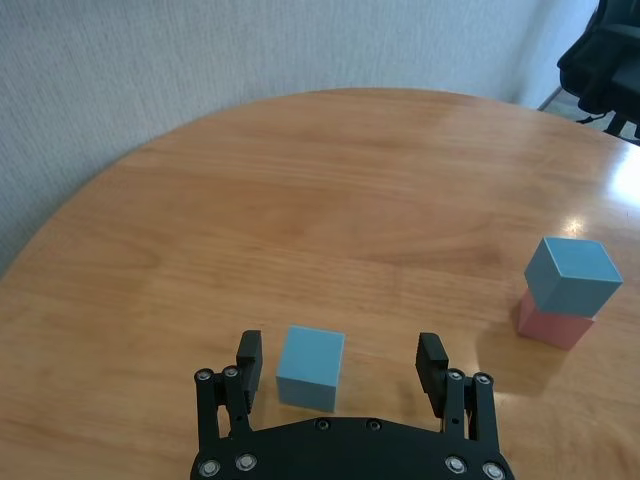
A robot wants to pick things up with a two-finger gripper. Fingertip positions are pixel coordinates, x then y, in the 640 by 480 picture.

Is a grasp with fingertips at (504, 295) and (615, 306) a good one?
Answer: Yes

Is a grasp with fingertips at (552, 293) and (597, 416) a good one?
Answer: No

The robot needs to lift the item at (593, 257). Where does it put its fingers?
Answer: [[521, 245], [596, 360]]

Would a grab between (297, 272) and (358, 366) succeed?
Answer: No

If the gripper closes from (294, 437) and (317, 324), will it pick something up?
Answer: Yes

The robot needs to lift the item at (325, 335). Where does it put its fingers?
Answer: [[265, 367], [360, 385]]

